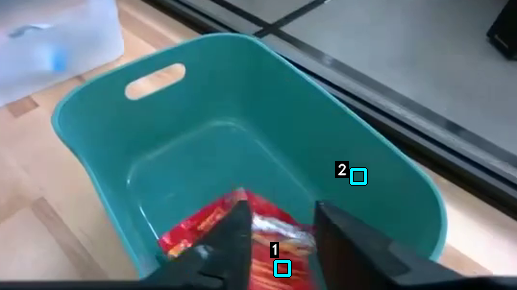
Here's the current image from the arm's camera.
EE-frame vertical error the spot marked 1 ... 2.6 in down
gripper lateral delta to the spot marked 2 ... 2.0 in to the right
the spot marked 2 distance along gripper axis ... 3.4 in
